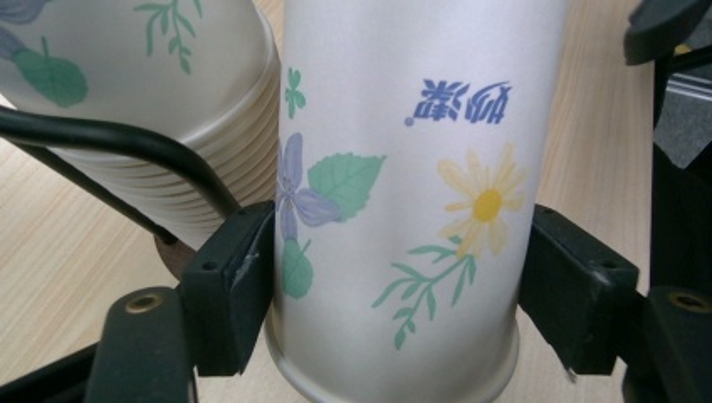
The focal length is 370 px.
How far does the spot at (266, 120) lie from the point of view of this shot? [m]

~0.112 metres

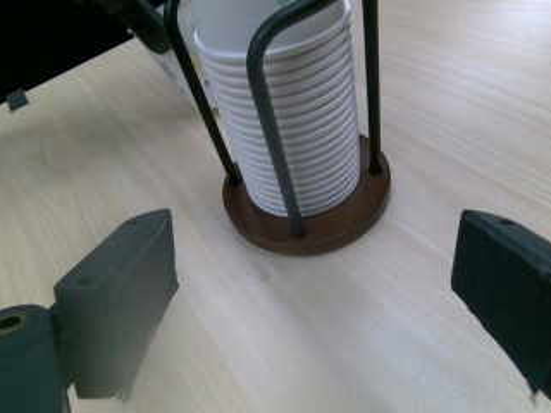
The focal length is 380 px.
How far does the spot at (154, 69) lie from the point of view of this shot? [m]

~0.409 metres

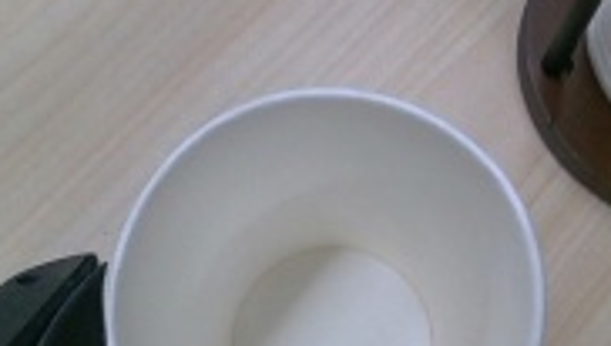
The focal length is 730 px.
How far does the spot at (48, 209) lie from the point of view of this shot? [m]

~0.211 metres

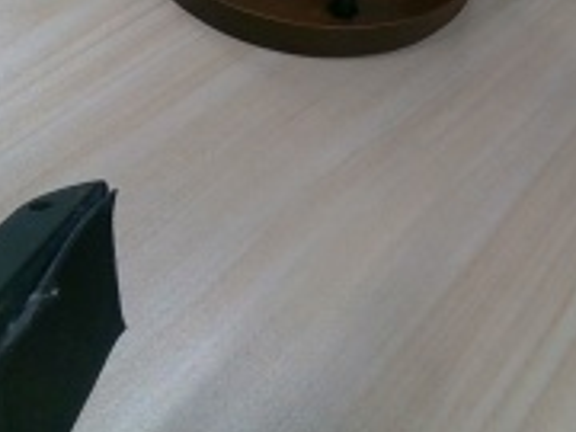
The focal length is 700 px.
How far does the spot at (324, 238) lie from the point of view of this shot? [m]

~0.159 metres

